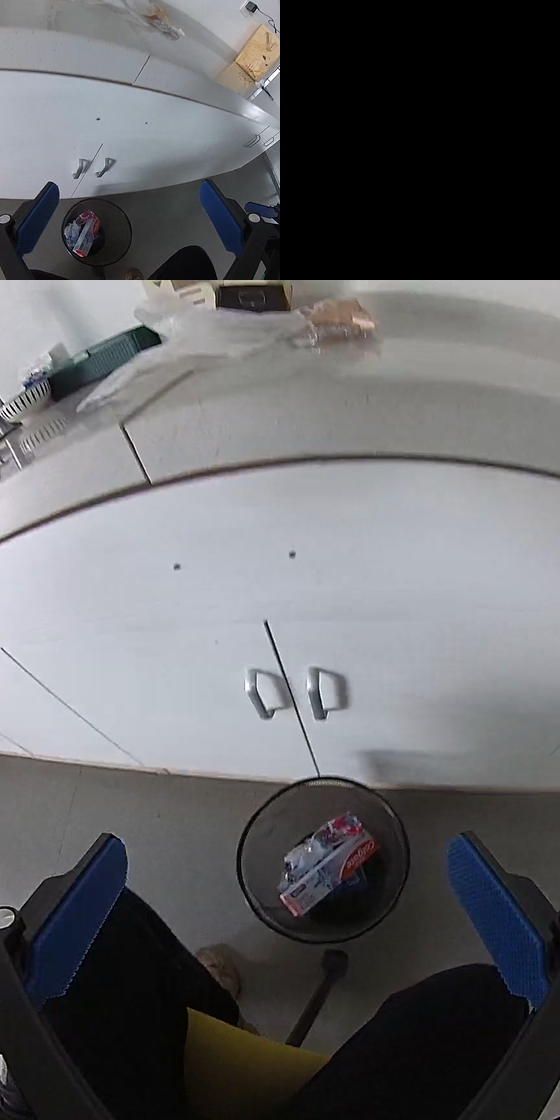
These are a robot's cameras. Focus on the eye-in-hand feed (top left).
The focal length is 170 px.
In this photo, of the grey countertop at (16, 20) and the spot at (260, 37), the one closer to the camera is the grey countertop at (16, 20).
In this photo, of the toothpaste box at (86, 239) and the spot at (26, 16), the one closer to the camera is the spot at (26, 16).
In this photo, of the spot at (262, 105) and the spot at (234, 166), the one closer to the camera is the spot at (262, 105).
